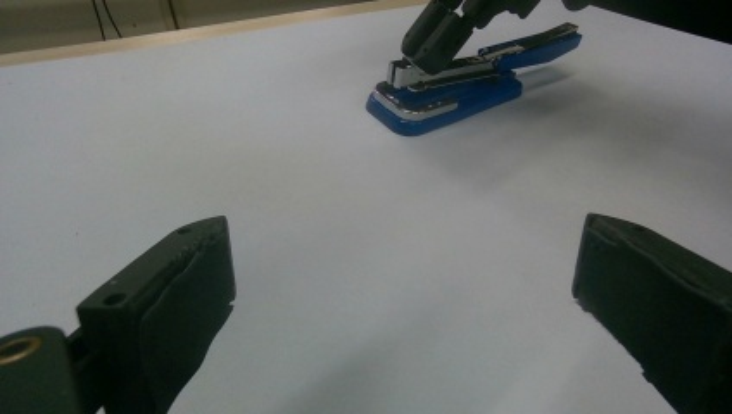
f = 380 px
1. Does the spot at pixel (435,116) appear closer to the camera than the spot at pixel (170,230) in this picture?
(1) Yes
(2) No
(2)
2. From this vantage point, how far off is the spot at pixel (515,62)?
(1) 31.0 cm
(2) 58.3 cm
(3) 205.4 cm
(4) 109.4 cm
(1)
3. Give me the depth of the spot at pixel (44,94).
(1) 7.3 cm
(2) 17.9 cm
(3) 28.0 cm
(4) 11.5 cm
(3)
